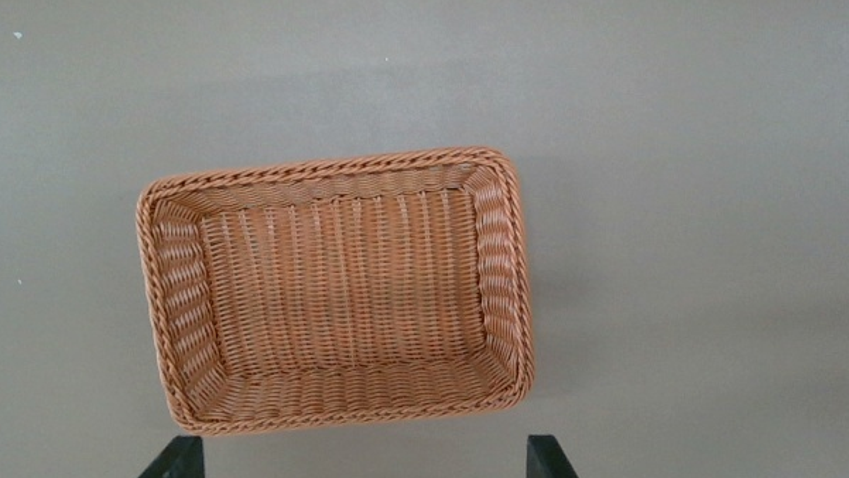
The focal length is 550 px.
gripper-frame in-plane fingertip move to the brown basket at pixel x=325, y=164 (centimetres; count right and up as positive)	[-6, 10]
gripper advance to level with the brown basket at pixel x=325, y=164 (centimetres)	33
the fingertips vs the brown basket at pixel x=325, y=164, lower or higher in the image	lower
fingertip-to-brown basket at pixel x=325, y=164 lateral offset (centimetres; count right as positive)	-6
